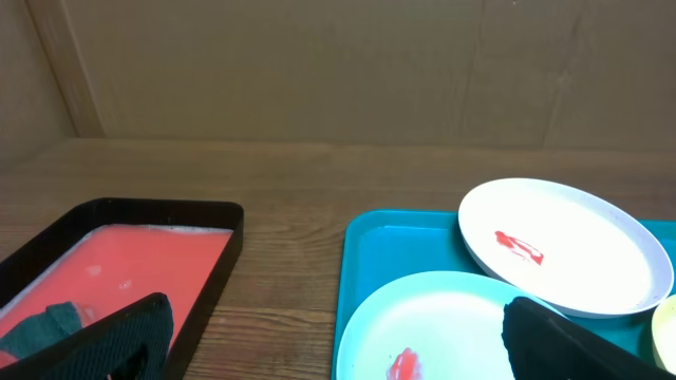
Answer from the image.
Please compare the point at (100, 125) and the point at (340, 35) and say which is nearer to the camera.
point at (340, 35)
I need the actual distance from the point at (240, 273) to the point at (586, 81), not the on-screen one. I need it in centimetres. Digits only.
60.3
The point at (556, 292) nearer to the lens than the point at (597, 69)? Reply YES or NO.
YES.
